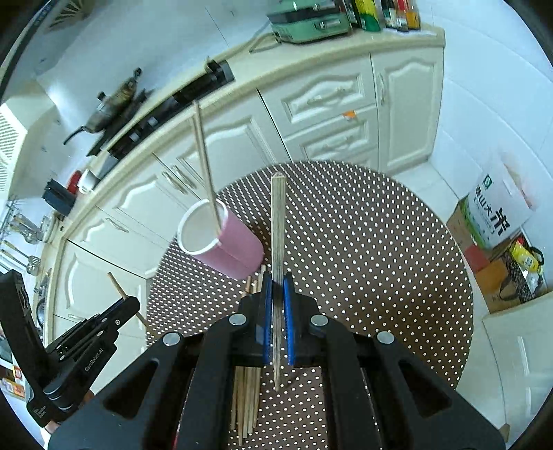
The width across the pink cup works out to 0.07 m.
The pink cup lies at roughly 0.26 m from the camera.
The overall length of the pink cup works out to 0.13 m.
